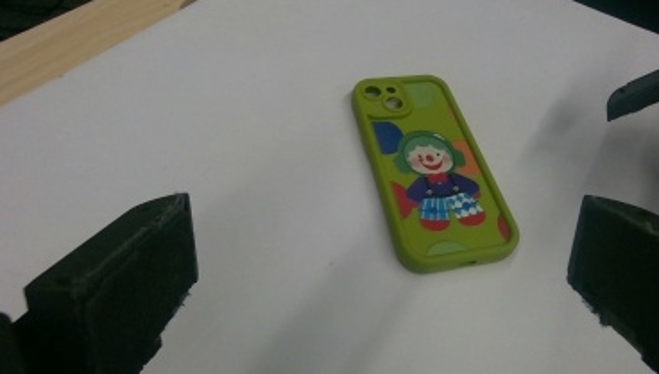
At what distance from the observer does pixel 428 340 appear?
20.2cm

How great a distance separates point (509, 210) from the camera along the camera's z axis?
235mm

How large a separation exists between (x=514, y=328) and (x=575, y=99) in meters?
0.21

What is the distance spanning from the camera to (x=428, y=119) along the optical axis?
0.28 meters

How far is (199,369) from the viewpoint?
0.626 feet

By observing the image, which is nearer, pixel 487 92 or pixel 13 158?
pixel 13 158

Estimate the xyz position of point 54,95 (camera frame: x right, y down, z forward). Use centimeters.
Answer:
(-19.3, -6.5, 28.1)

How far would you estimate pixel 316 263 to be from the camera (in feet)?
0.73

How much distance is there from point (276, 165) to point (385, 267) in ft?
0.32

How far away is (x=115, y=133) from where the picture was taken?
10.44 inches

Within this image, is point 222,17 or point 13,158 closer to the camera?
point 13,158

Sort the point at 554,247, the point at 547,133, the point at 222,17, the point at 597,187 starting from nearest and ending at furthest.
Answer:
the point at 554,247
the point at 597,187
the point at 547,133
the point at 222,17

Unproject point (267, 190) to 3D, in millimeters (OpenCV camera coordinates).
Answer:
(-39, 2, 247)

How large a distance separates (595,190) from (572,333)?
0.358 ft

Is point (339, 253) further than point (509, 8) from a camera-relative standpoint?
No

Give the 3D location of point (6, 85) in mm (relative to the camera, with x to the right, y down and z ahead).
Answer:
(-253, -80, 314)

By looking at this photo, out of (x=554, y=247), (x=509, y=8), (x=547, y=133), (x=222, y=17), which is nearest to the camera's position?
(x=554, y=247)

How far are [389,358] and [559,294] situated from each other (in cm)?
10.9

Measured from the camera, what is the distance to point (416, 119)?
0.900 ft

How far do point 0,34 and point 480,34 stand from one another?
1.56 metres

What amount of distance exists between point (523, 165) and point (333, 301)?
168 mm

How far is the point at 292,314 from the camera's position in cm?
20.7

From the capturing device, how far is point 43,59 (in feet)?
1.09
